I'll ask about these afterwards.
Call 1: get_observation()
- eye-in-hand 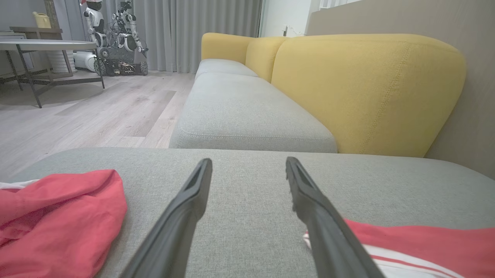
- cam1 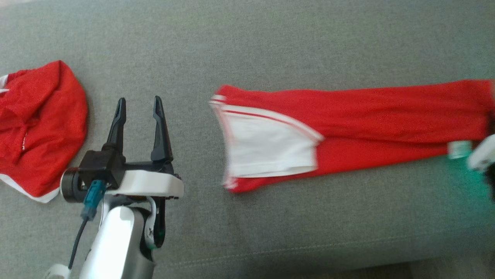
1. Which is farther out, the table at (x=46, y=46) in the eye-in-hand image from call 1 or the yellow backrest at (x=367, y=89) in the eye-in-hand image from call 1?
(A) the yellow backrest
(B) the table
B
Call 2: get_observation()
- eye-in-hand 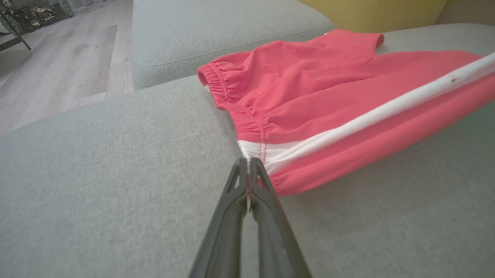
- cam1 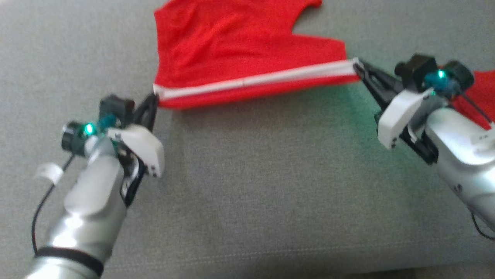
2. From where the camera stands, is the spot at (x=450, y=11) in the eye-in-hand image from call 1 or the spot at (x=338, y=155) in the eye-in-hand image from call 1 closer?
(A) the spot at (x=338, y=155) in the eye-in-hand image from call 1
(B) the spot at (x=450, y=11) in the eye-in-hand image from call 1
A
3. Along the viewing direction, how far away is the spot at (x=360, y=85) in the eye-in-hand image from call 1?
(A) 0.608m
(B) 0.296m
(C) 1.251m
A
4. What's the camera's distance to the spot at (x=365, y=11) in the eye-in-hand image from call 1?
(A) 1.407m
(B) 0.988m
B
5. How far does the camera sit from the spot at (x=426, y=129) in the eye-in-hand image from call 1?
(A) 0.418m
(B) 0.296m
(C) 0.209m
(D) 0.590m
D
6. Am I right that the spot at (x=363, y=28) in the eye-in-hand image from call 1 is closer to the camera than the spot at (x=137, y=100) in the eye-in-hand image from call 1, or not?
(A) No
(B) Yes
B
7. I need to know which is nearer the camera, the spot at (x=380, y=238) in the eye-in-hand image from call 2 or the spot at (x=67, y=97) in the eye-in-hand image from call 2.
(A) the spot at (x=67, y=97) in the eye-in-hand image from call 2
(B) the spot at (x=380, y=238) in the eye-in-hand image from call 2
B
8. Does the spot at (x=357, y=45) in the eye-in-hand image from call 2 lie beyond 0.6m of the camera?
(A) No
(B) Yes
A
